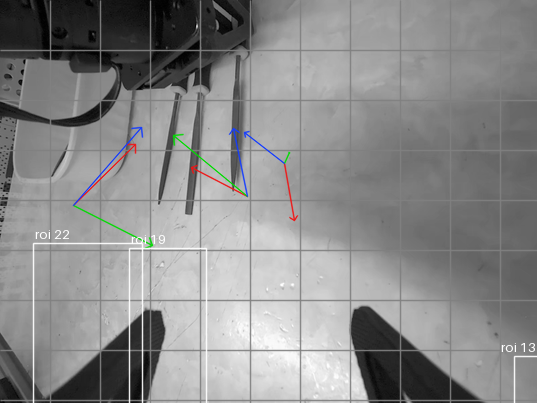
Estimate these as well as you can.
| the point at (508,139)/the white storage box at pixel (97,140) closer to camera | the point at (508,139) |
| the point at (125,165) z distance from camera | 0.28 metres |
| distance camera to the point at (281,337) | 0.18 metres |
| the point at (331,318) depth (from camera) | 0.16 metres |
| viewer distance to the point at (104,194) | 0.29 metres |
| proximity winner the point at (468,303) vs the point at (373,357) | the point at (373,357) |
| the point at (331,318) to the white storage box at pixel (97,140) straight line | 0.28 metres |
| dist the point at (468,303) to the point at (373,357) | 0.09 metres |
